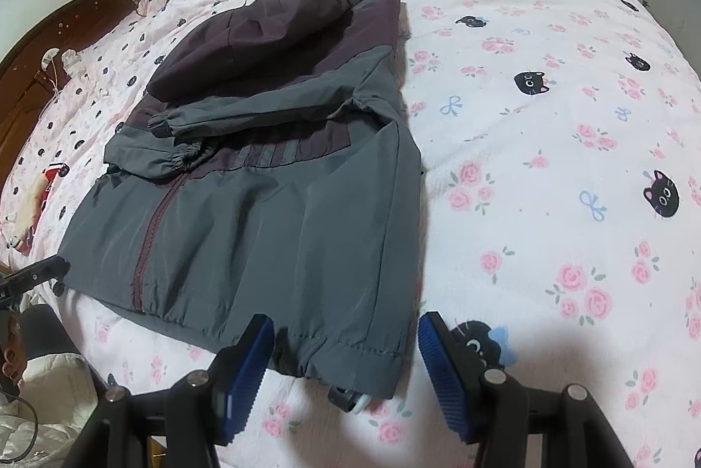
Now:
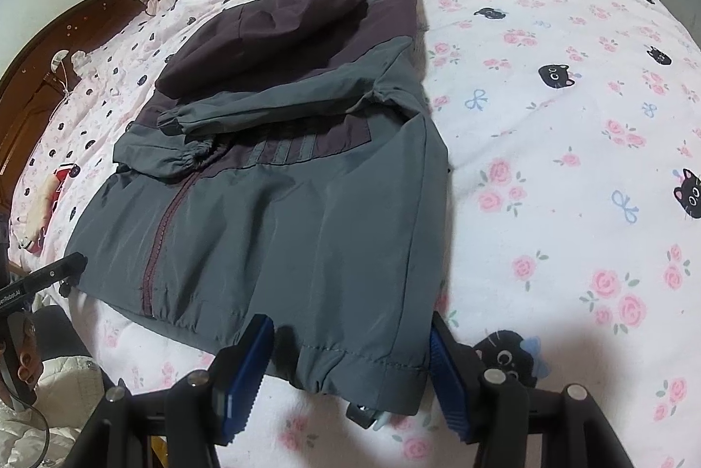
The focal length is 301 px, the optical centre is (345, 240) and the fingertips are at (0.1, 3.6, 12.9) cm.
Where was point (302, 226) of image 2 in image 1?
[285, 224]
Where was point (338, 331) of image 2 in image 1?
[320, 319]
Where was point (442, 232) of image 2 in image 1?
[413, 228]
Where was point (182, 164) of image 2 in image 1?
[172, 166]
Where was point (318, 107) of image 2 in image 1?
[301, 113]
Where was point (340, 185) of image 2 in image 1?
[320, 186]
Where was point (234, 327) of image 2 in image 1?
[220, 320]
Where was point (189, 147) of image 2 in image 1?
[178, 149]
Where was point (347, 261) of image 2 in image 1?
[325, 256]
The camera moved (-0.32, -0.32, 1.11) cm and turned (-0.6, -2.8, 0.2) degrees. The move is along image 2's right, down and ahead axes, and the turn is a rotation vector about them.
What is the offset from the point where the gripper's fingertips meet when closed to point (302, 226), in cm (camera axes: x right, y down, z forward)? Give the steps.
In image 1: (285, 224)
Lens distortion: small
With the camera's turn undone = (285, 224) rotated by (0.6, 2.8, -0.2) degrees = (300, 221)
Shift in y = 221 − 226 = -5 px, too small to triangulate
Depth by eye ≈ 15.2 cm
Right of the camera = (x − centre x) × depth / focal length = (302 − 345) × 15.2 / 301 = -2.2 cm
Down from the camera = (y − centre y) × depth / focal length = (226 − 240) × 15.2 / 301 = -0.7 cm
Offset = (right, down, depth) − fingertips = (-2.2, -0.7, 15.2) − (0.1, 3.6, 12.9) = (-2.3, -4.3, 2.3) cm
Is that point where the fingertips would close? no
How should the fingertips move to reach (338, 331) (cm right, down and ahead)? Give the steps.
In image 1: (320, 319)
Lens distortion: small
With the camera's turn undone = (320, 319) rotated by (0.6, 2.8, -0.2) degrees = (335, 315)
Shift in y = 315 − 331 = -16 px
Pixels from centre = 315 − 240 = 75 px
Depth = (focal length × move down − pixels from centre × move ahead) / shift = (301 × (-0.32) − 75 × 1.11) / (-16) = (-96.32 − 83.25) / (-16) = -179.57 / (-16) = 11.2 cm
Right of the camera = (x − centre x) × depth / focal length = (338 − 345) × 11.2 / 301 = -0.3 cm
Down from the camera = (y − centre y) × depth / focal length = (331 − 240) × 11.2 / 301 = 3.4 cm
Offset = (right, down, depth) − fingertips = (-0.3, 3.4, 11.2) − (0.1, 3.6, 12.9) = (-0.4, -0.2, -1.7) cm
Is that point where the fingertips would close? yes
